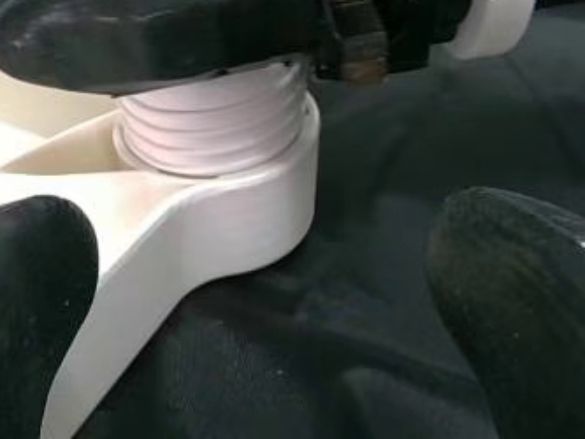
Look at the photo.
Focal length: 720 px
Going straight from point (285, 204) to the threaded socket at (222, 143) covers 2.7 centimeters.
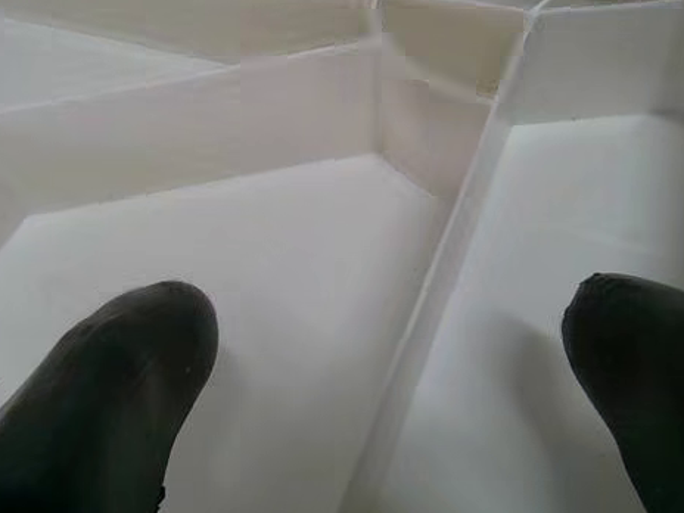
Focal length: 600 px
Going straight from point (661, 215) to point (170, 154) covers 12.6 centimeters.
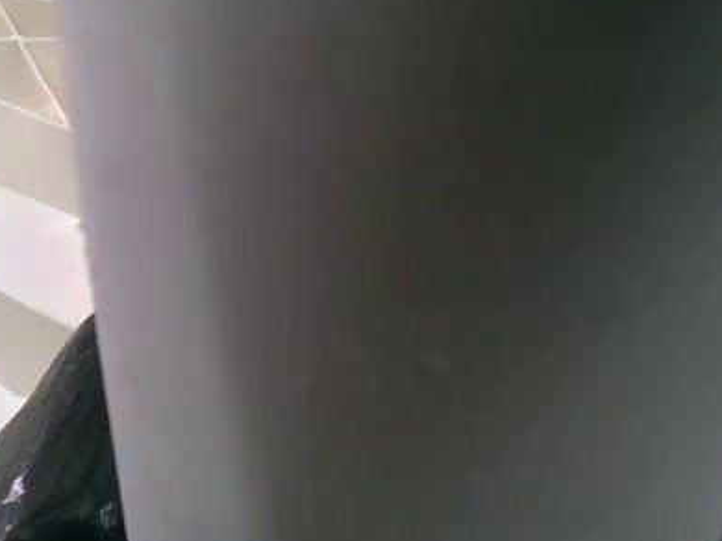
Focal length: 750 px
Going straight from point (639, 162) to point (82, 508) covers 4.8 centimeters.
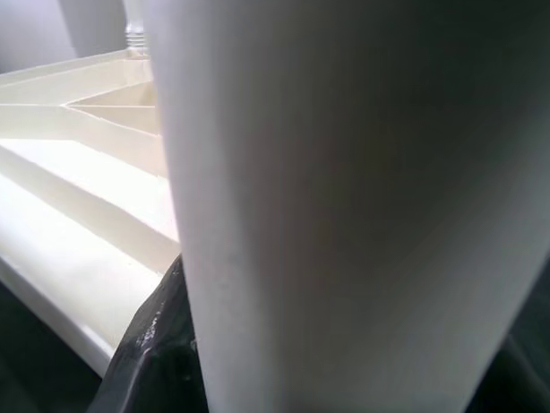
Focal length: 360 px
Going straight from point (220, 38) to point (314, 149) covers 1.8 centimeters.
